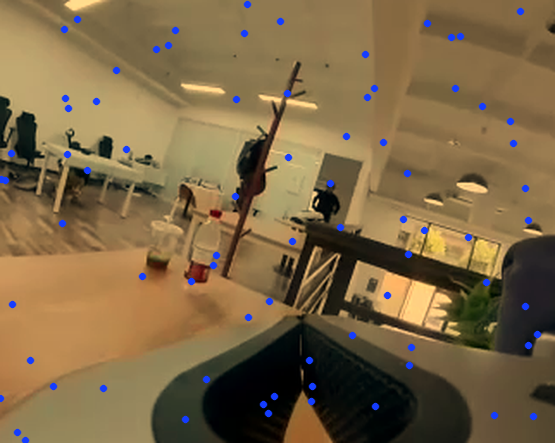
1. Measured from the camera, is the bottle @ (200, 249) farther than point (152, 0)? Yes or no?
no
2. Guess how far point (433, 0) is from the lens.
1.96 m
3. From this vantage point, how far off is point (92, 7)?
3.37 m
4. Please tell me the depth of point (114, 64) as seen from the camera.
4.49 m
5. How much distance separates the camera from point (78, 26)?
3.36 m
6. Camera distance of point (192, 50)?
4.63 m
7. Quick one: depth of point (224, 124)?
5.55 m
